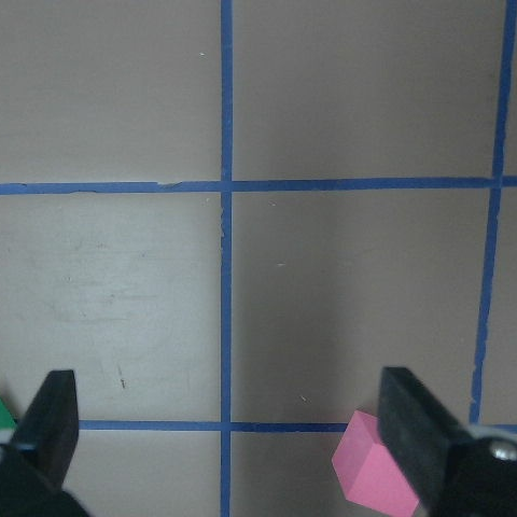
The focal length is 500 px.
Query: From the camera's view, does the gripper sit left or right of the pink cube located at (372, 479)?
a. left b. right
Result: a. left
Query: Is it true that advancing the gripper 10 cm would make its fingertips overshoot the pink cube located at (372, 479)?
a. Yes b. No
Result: b. No
